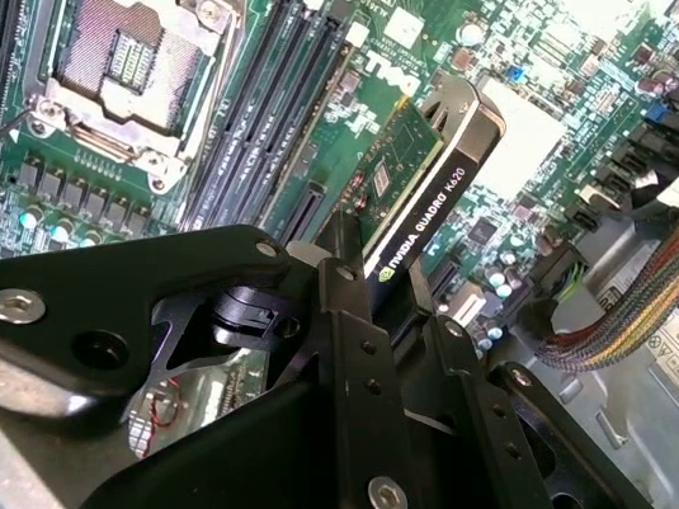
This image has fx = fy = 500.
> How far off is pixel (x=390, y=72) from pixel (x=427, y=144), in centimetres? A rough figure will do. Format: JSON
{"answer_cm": 11}
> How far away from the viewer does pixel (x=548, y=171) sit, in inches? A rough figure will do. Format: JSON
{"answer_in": 10}
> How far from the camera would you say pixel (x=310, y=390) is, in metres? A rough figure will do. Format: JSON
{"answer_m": 0.08}
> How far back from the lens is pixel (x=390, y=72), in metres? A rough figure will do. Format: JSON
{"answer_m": 0.22}
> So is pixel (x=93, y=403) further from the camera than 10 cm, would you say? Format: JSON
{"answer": false}
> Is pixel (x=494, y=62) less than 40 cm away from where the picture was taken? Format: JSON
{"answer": true}
